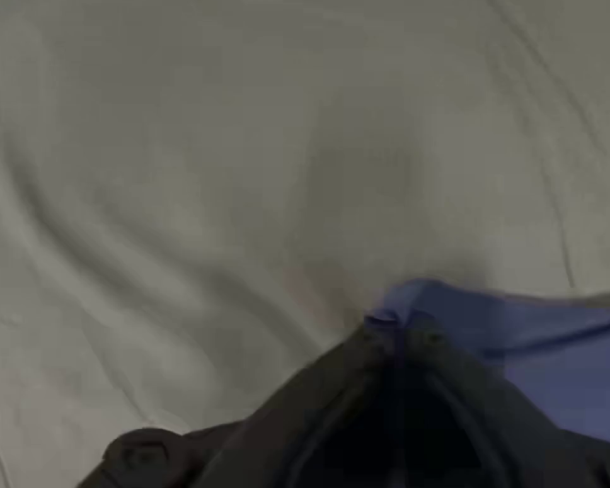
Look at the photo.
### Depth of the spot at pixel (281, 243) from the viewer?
13.8 centimeters

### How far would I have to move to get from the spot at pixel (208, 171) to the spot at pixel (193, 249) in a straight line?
3.5 centimeters

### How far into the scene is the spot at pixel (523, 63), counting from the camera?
14.3 centimeters

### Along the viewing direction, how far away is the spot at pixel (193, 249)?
14.5 centimeters

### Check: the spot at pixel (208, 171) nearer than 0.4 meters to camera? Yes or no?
Yes

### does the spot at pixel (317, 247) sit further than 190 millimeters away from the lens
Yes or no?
No

